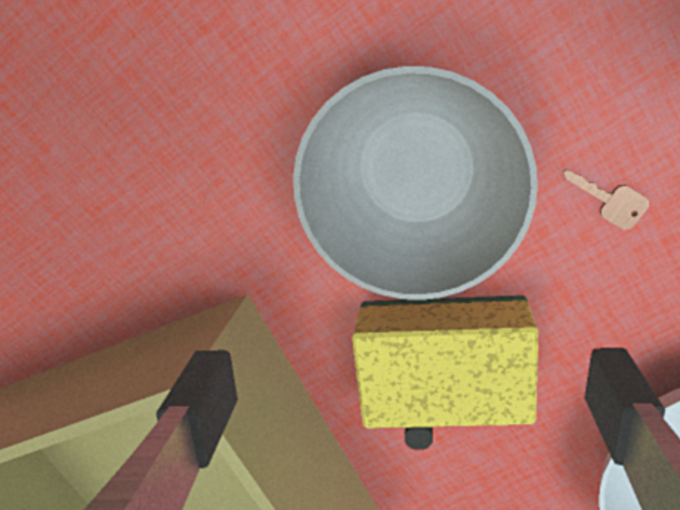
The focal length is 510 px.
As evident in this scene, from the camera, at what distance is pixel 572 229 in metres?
0.283

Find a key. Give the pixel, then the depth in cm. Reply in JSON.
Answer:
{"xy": [614, 201], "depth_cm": 26.8}

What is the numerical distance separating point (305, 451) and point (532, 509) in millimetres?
185

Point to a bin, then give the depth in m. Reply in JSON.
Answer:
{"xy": [71, 472], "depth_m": 0.427}

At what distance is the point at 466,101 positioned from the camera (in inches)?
9.50

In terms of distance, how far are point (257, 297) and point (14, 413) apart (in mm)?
155

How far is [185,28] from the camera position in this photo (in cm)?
27.4

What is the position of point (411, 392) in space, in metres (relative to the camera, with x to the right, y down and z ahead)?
(0.044, 0.080, 0.302)

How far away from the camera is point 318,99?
0.909 feet

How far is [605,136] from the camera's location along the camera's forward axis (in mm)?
257

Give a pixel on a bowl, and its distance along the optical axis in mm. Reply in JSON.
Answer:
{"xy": [414, 182], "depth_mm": 283}

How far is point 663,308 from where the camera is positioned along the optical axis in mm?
294

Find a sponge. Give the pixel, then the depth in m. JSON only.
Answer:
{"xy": [447, 361], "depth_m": 0.289}

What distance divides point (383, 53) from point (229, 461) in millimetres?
226

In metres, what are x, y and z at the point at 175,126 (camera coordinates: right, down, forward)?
(-0.091, -0.074, 0.298)

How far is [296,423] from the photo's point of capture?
33.8 cm

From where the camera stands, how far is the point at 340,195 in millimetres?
281
